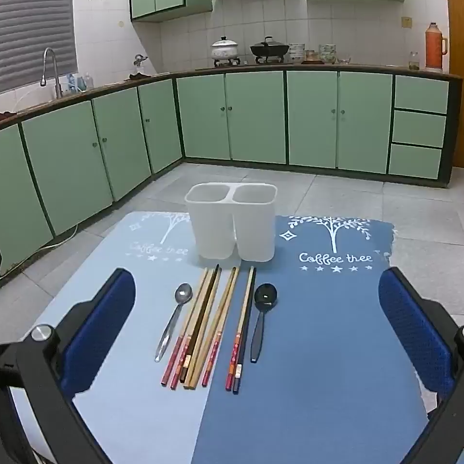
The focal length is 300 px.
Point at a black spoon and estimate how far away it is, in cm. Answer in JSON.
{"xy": [265, 297], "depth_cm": 42.8}
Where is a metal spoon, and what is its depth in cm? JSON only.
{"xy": [182, 295], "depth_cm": 44.6}
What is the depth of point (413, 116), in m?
1.70
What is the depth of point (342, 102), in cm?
184.9
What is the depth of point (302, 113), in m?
1.99
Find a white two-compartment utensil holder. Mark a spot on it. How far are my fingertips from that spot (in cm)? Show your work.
Where the fingertips would meet: pixel (260, 271), depth ≈ 12.9 cm
White two-compartment utensil holder: pixel (228, 214), depth ≈ 48.8 cm
Ahead = object depth − fingertip depth = 48.8 − 12.9 = 35.9 cm
Right of the fingertips ≈ -5.0 cm
Down from the fingertips ≈ 0.5 cm
Straight-line distance = √(ahead² + right² + down²) = √(35.9² + (-5.0)² + 0.5²) = 36.2 cm
